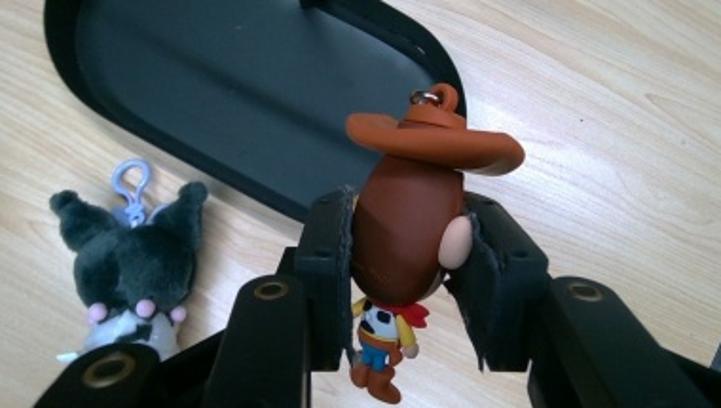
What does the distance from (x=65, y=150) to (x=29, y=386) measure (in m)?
0.168

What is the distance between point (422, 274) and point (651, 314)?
0.925 feet

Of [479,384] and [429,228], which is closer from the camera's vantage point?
[429,228]

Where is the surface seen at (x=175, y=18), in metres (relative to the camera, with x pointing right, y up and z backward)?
(-0.135, 0.136, -0.304)

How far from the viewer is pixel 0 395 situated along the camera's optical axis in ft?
0.952

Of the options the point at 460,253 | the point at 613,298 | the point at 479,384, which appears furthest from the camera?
the point at 479,384

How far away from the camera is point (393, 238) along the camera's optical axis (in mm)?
91

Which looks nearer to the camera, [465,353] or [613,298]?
[613,298]

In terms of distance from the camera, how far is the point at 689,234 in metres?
0.290

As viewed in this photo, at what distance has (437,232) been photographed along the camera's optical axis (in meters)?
0.091

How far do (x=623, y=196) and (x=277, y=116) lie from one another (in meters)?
0.255

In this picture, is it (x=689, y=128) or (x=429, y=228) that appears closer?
(x=429, y=228)

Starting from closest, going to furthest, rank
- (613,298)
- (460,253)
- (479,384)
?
(613,298)
(460,253)
(479,384)

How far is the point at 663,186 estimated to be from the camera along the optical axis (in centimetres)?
29.3

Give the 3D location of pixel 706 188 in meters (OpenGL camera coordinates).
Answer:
(0.251, 0.011, -0.292)

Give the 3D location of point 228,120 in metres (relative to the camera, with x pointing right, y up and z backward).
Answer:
(-0.094, 0.060, -0.298)

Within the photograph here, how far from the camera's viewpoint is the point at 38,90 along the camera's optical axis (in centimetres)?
30.5

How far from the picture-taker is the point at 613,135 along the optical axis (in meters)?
0.296

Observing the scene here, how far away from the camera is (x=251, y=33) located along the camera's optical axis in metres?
0.302

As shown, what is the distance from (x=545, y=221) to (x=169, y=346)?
10.50 inches

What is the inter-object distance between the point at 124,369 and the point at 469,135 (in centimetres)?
7.0

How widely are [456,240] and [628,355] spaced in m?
0.040

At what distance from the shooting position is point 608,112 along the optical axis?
0.297 meters
